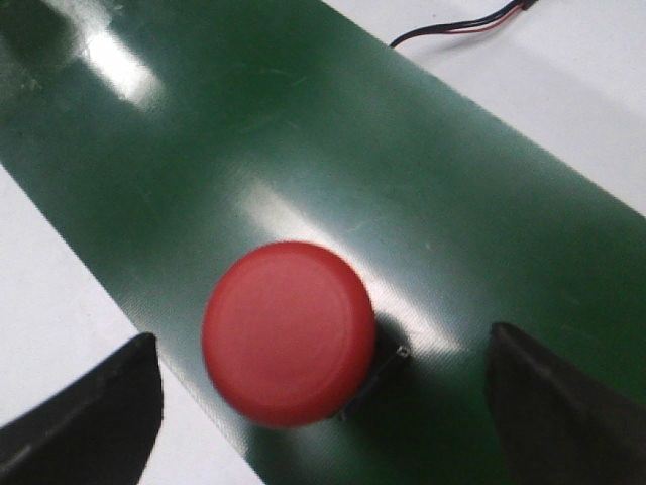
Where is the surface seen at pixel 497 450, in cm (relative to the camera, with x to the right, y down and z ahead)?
(5.5, 6.8, 15.6)

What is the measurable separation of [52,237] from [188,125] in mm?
141

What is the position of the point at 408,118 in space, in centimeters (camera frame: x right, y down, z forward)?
(3.4, -4.3, 19.2)

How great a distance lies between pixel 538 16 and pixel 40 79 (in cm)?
25.6

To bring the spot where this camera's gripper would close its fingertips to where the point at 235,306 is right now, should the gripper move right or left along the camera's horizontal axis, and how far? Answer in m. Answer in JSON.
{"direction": "left", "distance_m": 0.019}

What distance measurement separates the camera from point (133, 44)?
232 mm

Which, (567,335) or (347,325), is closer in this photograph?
(347,325)

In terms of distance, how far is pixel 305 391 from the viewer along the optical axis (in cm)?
8.9

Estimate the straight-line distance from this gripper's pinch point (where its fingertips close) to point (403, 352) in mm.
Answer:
59

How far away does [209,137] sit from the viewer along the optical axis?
20.9 centimetres

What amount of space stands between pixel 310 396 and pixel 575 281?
0.114 m

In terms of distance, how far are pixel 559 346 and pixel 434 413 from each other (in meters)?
0.045

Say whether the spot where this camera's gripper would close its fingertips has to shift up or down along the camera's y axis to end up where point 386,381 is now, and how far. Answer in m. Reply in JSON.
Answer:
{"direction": "down", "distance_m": 0.019}

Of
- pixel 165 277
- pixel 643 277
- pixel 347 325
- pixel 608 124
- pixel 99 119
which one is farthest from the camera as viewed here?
pixel 608 124

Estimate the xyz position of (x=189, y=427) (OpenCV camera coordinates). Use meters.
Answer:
(-0.065, 0.098, 0.250)

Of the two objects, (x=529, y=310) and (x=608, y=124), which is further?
(x=608, y=124)

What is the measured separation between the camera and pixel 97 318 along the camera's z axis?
0.276 meters

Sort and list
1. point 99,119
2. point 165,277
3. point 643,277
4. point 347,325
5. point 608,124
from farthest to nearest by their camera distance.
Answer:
point 608,124, point 99,119, point 165,277, point 643,277, point 347,325

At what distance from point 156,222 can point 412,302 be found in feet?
0.351

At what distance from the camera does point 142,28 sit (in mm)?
233

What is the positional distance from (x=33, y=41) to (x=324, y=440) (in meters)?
0.230

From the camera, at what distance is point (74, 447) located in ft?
0.257

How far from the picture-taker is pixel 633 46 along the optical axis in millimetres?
255

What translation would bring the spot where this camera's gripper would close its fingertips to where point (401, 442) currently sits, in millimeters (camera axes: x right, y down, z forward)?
(23, 36, 46)

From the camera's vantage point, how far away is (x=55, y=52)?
241 millimetres

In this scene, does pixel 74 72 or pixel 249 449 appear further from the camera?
pixel 74 72

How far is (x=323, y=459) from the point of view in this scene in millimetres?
166
